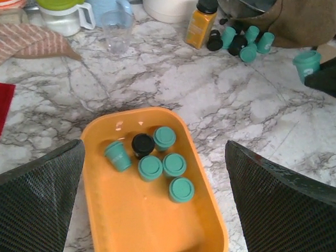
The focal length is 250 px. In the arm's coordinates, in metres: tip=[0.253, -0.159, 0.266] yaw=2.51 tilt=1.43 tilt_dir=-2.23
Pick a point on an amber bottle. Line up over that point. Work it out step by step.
Amber bottle: at (202, 22)
Spot straight below the gripper: (128, 219)
Offset right in the image ≈ 0.130 m
Offset up in the image ≈ 0.370 m
Image right, in the arm's axes = (cos(yaw), sin(yaw)) = (cos(2.51), sin(2.51)) = (-0.807, 0.590)
Image up, in the arm's axes = (-sin(yaw), cos(yaw)) = (-0.590, -0.807)
Move = offset right × image right + offset up × image up = 0.130 × (-0.807, 0.590) + 0.370 × (-0.590, -0.807) = (-0.323, -0.222) m
New position = tip + move = (0.253, -0.159) + (-0.323, -0.222) = (-0.070, -0.381) m
Length of the move = √((-0.323)² + (-0.222)²) = 0.392 m
Already lined up (within 0.02 m)? 0.392 ≥ 0.02, so no
